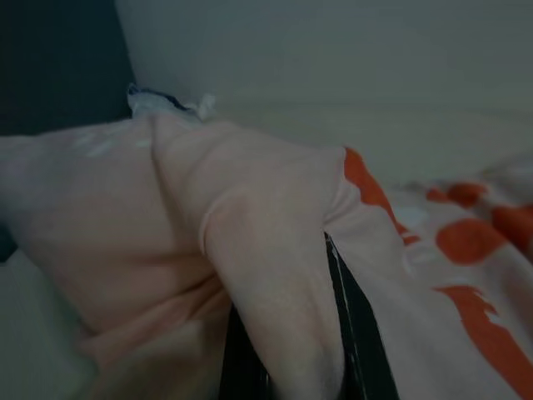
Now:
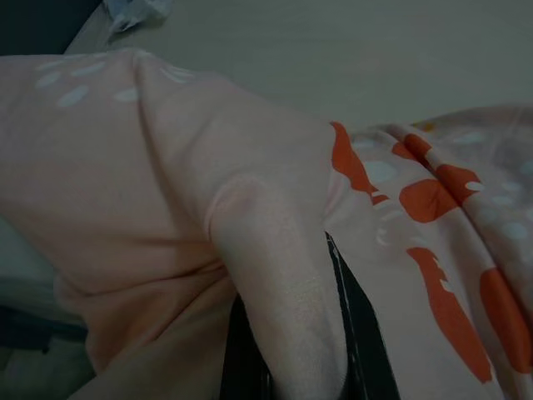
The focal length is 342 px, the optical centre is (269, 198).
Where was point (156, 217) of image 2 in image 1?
moved
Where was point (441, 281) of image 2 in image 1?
moved
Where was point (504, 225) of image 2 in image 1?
out of view
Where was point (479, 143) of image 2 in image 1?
out of view
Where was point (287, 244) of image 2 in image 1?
moved
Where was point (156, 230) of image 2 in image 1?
moved
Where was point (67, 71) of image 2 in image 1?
moved
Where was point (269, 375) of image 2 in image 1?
on the gripper
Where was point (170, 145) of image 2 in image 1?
moved
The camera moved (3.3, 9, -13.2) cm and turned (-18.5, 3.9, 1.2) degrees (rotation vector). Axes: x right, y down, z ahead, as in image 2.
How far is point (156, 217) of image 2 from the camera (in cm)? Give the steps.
Same point in image 1: it moved, so can't triangulate
Estimated depth ~ 10.8 cm
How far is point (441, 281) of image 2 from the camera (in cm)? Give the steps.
Same point in image 1: it moved, so can't triangulate
Estimated depth ~ 13.5 cm
